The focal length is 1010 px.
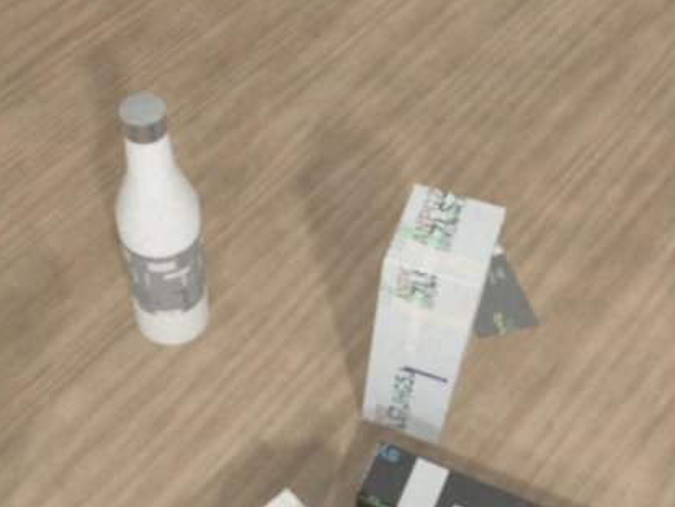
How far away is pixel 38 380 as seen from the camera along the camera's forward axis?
2.556 ft

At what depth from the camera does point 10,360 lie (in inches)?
31.05

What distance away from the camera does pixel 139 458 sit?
742 millimetres

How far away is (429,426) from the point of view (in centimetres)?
74.5

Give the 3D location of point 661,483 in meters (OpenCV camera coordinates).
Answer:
(0.237, 0.169, 0.754)

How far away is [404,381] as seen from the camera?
0.711 metres

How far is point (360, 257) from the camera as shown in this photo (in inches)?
34.27

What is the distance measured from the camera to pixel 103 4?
1.064m

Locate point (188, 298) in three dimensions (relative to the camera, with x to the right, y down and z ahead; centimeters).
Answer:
(-11.4, 3.4, 76.7)

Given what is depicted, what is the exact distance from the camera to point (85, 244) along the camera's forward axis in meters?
0.865

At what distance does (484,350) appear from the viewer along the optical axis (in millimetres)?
818
